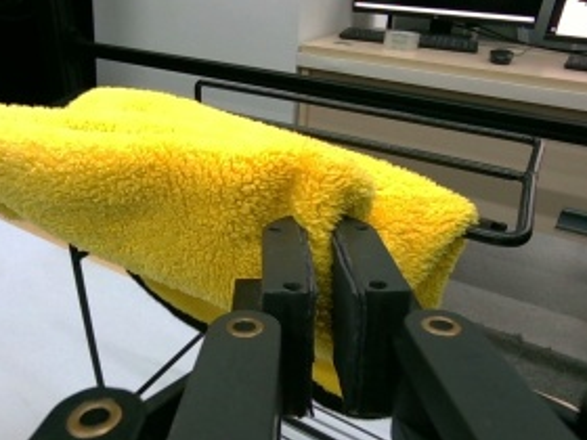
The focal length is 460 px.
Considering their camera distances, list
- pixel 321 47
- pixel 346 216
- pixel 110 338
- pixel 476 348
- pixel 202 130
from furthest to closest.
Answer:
pixel 321 47 > pixel 110 338 > pixel 202 130 > pixel 346 216 > pixel 476 348

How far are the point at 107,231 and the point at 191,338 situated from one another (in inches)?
13.66

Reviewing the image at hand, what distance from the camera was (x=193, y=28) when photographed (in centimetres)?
151.0

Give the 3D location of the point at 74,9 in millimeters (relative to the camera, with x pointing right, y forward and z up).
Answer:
(-712, 1446, 685)

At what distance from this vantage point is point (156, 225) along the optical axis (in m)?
0.113

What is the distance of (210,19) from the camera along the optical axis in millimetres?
1471

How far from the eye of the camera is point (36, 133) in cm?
12.3

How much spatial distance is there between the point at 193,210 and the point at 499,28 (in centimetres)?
171.6

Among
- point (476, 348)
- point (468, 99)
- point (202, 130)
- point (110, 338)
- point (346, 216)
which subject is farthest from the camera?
point (468, 99)

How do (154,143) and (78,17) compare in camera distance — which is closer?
(154,143)

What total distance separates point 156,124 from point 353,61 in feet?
4.213

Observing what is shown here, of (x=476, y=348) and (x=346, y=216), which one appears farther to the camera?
(x=346, y=216)

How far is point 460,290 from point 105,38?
158.3cm

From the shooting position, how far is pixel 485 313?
1.489m

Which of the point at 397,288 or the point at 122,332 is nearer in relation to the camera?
the point at 397,288

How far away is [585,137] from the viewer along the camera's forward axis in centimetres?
87.3

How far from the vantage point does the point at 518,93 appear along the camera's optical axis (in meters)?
1.166

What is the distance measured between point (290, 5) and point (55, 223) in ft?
4.520

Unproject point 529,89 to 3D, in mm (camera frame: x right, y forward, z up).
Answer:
(582, 1150, 324)

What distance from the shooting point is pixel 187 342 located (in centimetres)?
44.2

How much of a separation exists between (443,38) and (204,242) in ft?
5.188

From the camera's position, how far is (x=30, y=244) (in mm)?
575

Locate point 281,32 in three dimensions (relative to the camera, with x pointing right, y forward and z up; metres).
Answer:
(-0.036, 1.389, 0.571)
